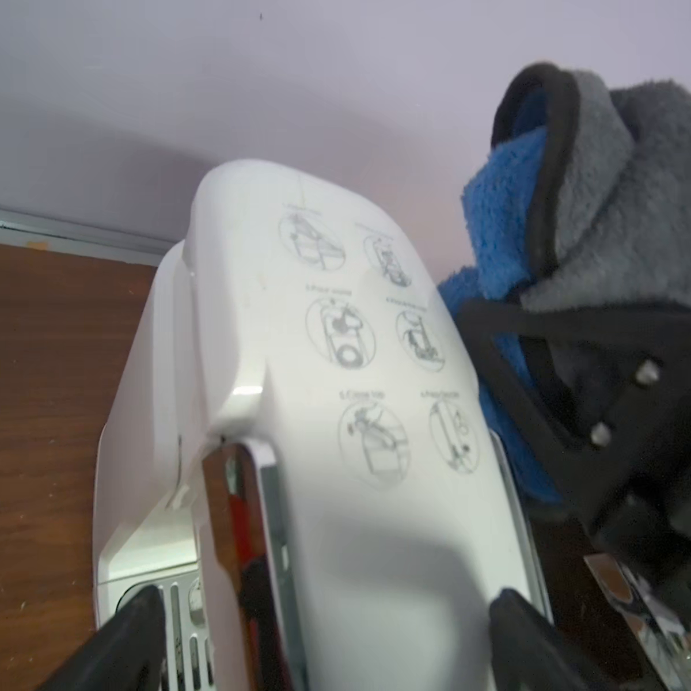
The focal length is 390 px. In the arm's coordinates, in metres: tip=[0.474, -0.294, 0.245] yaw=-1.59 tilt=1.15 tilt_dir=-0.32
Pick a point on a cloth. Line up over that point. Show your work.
Cloth: at (594, 221)
Going straight down, the gripper lands at: (323, 581)
Error right in the image ~ 0.058 m
Error up in the image ~ 0.093 m
Image right, in the arm's axes = (cos(yaw), sin(yaw)) = (cos(-1.59), sin(-1.59)) = (-0.019, -1.000)
Image up, in the arm's axes = (-sin(yaw), cos(yaw)) = (1.000, -0.019)
Move = error right * image right + error up * image up = 0.058 * (-0.019, -1.000) + 0.093 * (1.000, -0.019) = (0.092, -0.060) m
Goal = tip + move = (0.474, -0.294) + (0.092, -0.060) = (0.566, -0.354) m
Distance to move = sqrt(0.092**2 + (-0.060)**2) = 0.110 m
Lined up before the move (within 0.02 m)? 0.110 >= 0.02, so no
